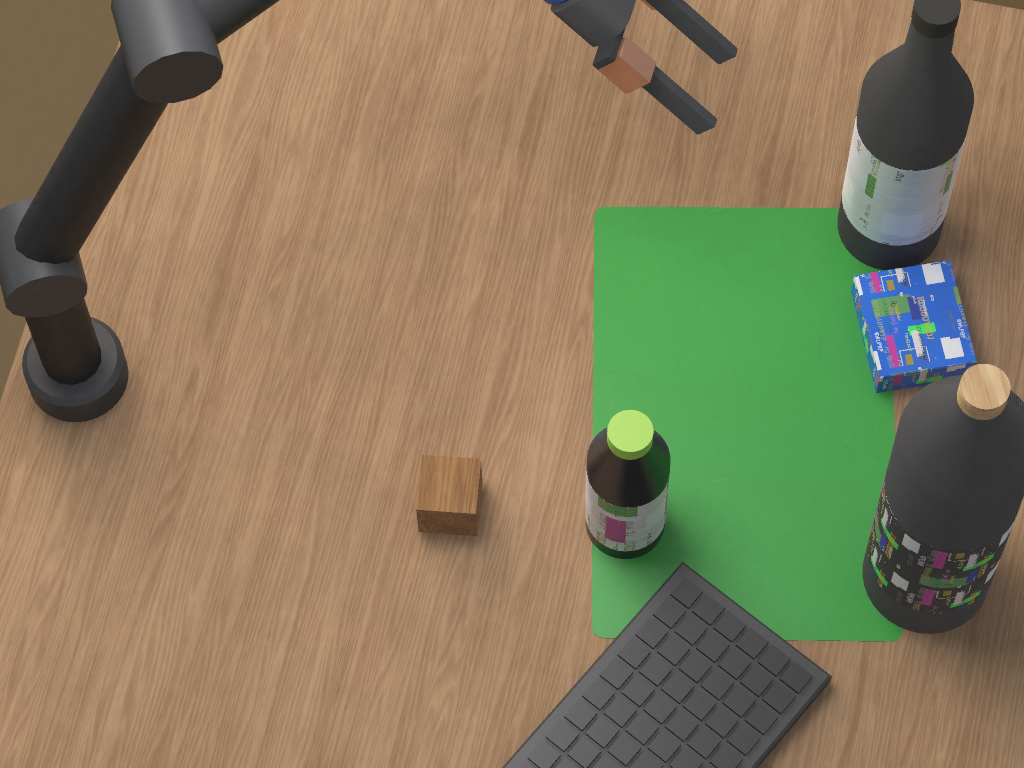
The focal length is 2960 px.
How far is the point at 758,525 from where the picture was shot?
2.067m

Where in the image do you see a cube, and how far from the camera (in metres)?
(449,495), 2.035 metres

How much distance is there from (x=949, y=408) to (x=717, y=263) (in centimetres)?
39.1

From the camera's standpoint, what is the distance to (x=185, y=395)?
2115mm

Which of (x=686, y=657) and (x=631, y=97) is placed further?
(x=631, y=97)

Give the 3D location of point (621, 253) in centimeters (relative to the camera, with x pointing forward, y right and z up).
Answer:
(215.7, 8.0, 9.5)

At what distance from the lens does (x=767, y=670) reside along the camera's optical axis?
2.007 metres

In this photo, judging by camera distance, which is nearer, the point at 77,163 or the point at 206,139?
the point at 77,163

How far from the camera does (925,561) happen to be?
75.49 inches

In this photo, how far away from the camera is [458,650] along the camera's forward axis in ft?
6.666

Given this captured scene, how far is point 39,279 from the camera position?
6.281 feet

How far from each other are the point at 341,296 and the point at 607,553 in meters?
0.277

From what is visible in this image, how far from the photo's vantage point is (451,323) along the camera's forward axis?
7.009ft

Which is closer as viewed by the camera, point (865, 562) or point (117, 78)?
point (117, 78)

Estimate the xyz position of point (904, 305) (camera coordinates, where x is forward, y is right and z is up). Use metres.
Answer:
(2.106, 0.279, 0.056)

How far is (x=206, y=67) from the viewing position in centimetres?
174.5

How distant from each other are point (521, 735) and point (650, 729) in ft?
0.291

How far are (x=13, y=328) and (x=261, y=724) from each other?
1269 millimetres
